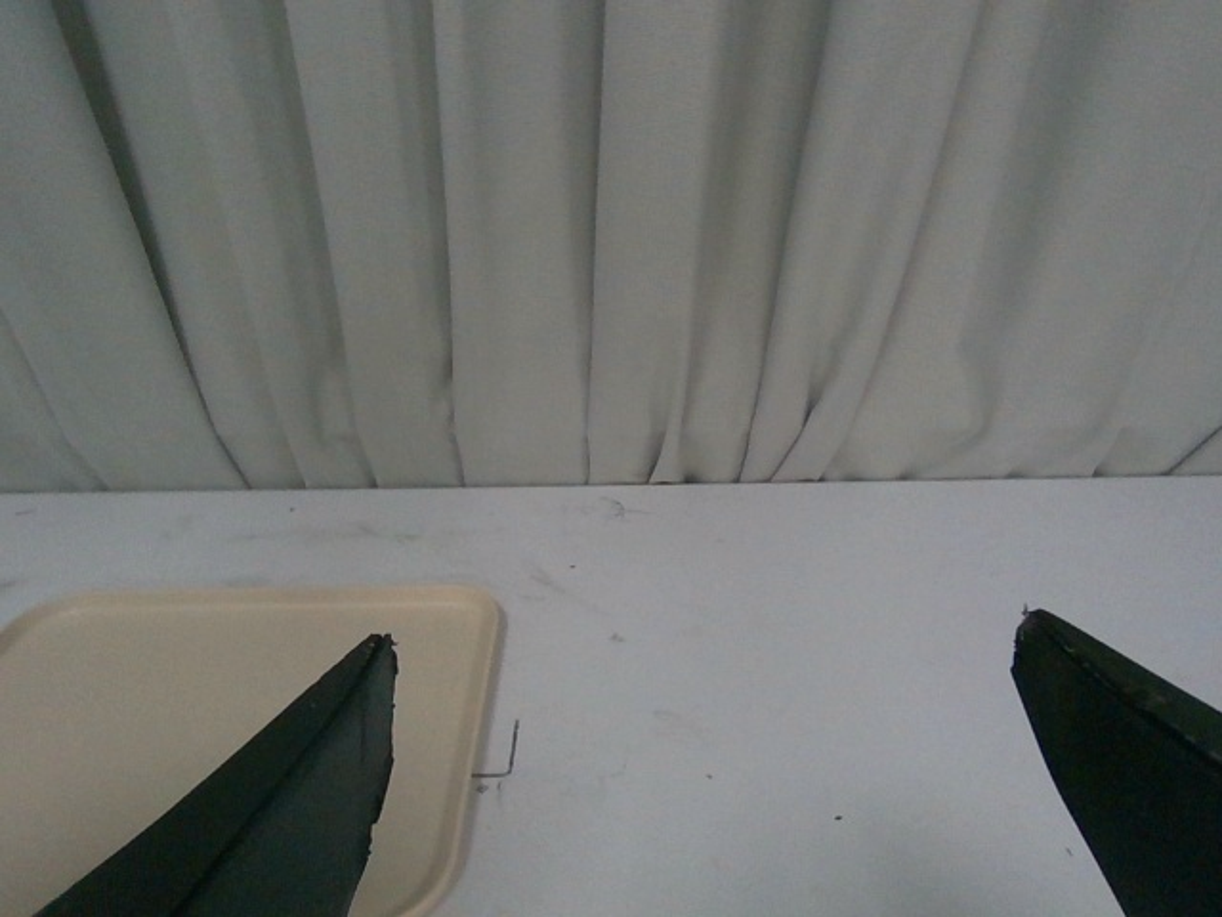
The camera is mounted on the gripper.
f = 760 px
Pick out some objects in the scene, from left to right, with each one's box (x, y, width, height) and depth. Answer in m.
white curtain: [0, 0, 1222, 489]; 0.486 m
beige plastic tray: [0, 586, 502, 331]; 0.430 m

